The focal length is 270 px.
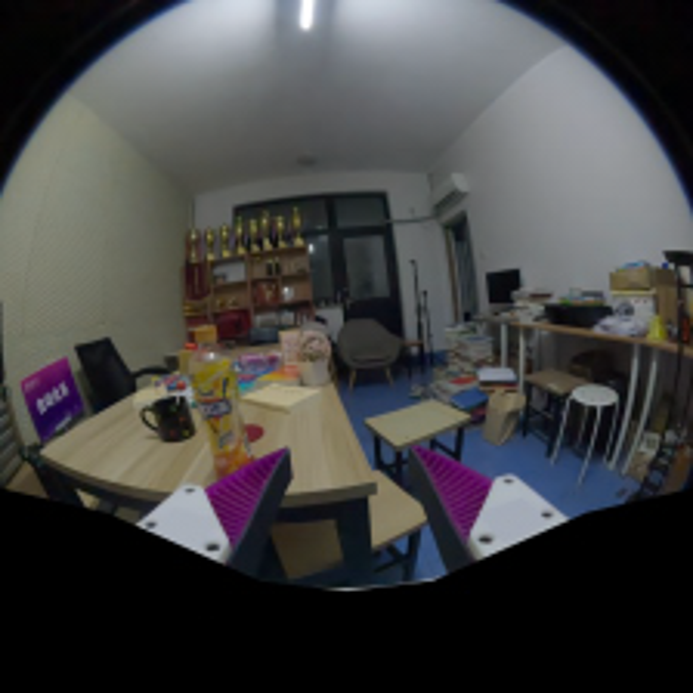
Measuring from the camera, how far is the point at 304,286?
3754 mm

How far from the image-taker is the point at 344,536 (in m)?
0.35

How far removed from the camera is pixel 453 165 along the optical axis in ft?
9.78

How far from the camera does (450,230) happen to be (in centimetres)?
391.9

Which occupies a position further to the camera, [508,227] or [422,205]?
[422,205]

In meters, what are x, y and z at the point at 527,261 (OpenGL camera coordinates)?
(1.741, 0.809, -2.090)

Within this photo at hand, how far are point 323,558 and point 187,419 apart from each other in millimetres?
443

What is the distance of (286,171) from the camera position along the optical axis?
11.382 feet

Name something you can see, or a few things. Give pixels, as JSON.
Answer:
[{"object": "desk", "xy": [589, 326]}]

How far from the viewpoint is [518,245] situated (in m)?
2.17

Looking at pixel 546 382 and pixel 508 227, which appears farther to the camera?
pixel 508 227

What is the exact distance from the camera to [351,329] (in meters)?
3.45

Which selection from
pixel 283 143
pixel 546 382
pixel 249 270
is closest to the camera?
pixel 546 382

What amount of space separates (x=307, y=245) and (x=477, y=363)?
2.77m

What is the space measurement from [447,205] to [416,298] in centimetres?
158.9

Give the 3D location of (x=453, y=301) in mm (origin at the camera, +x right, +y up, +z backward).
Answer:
(1754, 721, -4201)

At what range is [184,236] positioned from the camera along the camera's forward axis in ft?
10.90

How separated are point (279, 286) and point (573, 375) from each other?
140.37 inches
